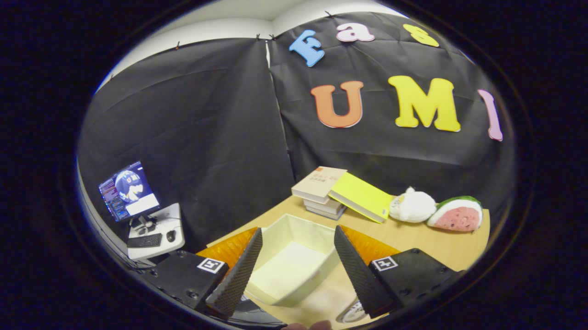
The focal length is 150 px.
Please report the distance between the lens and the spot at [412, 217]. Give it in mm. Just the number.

389

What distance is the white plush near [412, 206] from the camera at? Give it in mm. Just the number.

394

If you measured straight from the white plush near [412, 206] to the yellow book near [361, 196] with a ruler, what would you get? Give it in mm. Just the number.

217

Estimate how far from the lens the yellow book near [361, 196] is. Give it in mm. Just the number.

527

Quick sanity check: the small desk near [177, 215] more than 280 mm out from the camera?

Yes.

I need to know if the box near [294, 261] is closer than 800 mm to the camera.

Yes.

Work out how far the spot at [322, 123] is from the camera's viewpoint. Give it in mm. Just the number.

884

